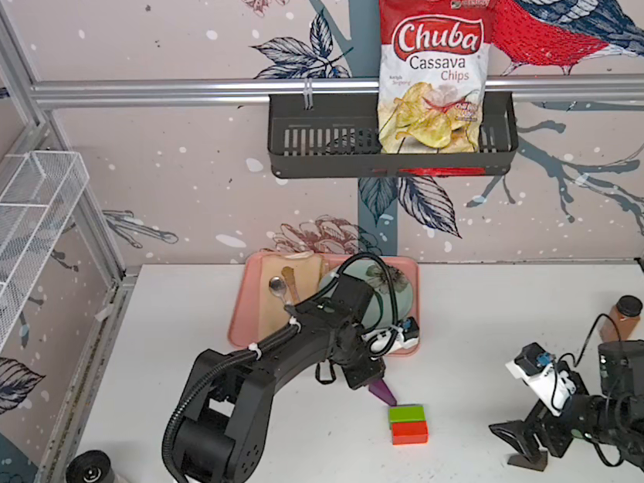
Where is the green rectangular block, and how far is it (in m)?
(396, 413), 0.983 m
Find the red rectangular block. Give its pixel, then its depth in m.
(414, 433), 0.949 m
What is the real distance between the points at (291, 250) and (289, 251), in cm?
0.6
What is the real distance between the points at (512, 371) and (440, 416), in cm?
29.1
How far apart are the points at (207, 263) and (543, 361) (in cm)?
82.3
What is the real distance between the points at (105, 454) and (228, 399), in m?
0.303
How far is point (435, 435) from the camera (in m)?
0.968
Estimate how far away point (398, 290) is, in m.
1.164
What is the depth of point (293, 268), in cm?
122.0
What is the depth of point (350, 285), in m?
0.865
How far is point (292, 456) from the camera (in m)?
0.944
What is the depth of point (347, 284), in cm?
86.6
